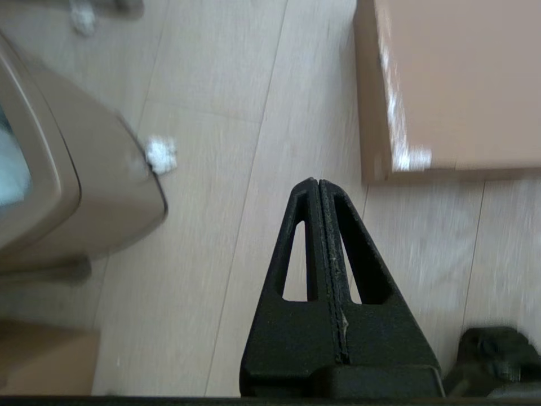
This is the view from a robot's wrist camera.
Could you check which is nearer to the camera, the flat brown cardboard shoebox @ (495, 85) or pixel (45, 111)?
pixel (45, 111)

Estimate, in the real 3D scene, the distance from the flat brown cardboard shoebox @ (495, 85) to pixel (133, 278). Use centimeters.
64.5 centimeters

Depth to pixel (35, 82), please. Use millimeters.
351 millimeters

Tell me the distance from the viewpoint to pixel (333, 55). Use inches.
26.5 inches

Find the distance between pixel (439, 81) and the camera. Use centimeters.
50.6 centimeters

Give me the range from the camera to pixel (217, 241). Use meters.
0.650 meters

